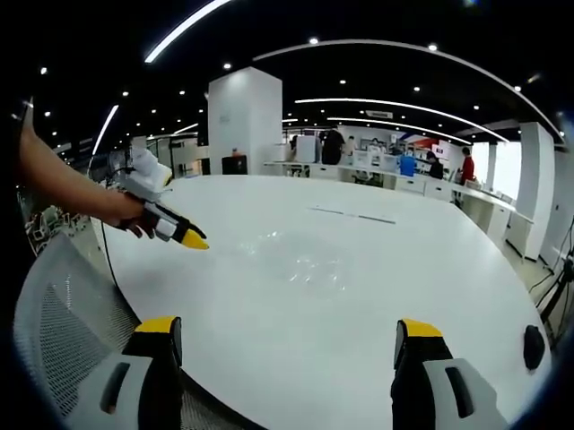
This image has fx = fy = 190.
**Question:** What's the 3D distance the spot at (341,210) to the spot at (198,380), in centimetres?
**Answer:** About 61.6 centimetres apart.

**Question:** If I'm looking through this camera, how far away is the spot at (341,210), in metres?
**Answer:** 0.637 metres or so.

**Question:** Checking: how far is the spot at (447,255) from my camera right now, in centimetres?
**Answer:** Maybe 34.7 centimetres.

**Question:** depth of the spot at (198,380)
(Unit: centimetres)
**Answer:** 14.1 centimetres.

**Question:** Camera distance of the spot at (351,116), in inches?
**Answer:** 157.3 inches from the camera.

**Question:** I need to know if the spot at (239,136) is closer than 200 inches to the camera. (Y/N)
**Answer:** Y.

